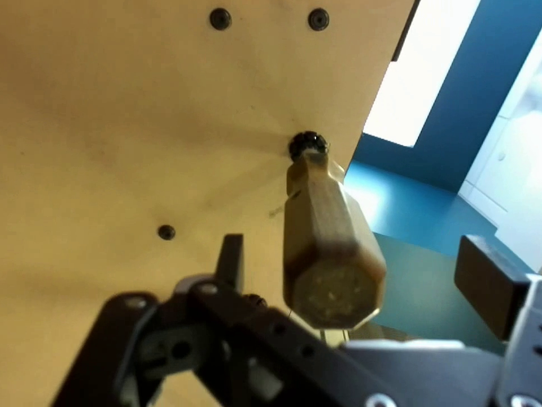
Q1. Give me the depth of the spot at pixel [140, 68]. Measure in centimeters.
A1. 29.9 centimeters

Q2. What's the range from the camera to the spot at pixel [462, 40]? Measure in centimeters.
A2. 290.3 centimeters

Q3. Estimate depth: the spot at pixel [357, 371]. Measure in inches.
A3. 3.0 inches

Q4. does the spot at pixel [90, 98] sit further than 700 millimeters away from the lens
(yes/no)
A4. No

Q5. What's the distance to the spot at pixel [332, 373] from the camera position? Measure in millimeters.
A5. 77 millimeters

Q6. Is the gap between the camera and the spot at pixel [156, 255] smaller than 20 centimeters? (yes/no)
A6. No

